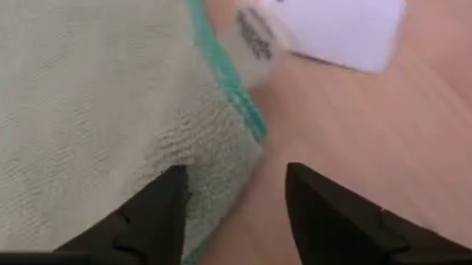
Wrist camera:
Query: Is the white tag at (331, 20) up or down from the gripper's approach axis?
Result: In the gripper's own frame, pointing straight at the white tag at (331, 20) requires the gripper to move up.
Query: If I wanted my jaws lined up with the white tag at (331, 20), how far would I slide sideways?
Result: Measured left/right from the fingertips, the white tag at (331, 20) sits 3.9 centimeters right.
